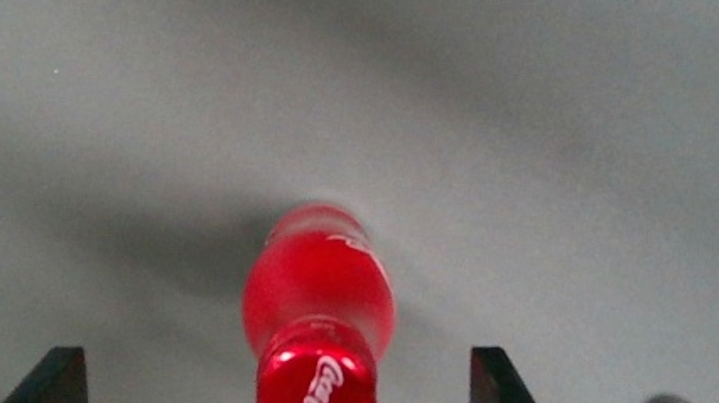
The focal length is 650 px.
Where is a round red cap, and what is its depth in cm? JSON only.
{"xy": [316, 366], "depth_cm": 13.8}
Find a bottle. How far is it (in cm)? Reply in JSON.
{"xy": [316, 290], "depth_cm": 17.8}
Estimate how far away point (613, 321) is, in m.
0.33
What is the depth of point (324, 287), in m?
0.18
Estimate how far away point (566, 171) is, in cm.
32.5
